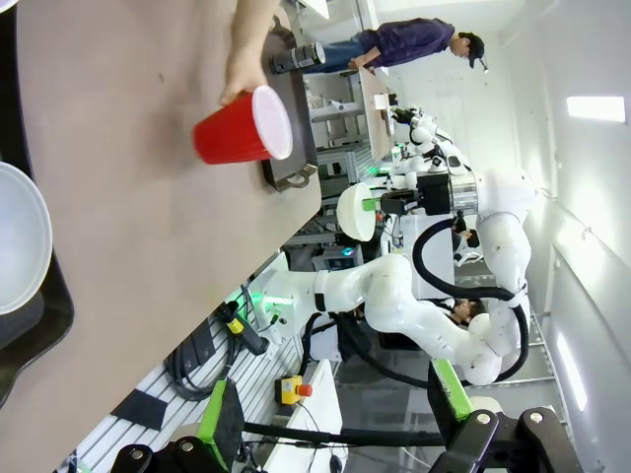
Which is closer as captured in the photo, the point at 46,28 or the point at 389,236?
the point at 46,28

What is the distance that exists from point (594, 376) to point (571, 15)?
3349mm

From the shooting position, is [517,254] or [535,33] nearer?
[517,254]

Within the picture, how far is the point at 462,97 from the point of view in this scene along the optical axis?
12.925 feet

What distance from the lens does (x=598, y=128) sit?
7.469 feet

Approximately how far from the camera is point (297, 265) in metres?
2.71

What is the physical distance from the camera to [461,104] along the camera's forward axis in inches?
156.54

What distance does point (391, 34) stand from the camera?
6.364ft

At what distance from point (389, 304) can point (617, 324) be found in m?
2.62

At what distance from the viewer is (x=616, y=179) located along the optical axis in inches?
83.36

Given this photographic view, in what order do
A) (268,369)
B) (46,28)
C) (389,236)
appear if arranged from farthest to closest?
(389,236)
(268,369)
(46,28)

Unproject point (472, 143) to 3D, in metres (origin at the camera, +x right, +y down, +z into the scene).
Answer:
(1.989, -1.245, 4.097)

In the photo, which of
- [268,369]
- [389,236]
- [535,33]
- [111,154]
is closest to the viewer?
[111,154]

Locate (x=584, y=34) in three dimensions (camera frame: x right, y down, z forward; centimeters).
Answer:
(244.3, -188.1, 216.2)

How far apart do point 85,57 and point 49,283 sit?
0.815ft

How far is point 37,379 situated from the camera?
0.25 m

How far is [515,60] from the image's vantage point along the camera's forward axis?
12.231 ft

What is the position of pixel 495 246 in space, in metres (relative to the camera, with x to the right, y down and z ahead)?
(0.345, 0.009, 0.625)

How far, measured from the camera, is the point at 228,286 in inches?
22.62

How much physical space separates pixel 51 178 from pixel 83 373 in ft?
0.66

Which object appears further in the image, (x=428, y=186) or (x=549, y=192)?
(x=549, y=192)

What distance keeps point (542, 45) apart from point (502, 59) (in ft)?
2.39

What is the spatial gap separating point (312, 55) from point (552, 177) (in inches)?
143.06
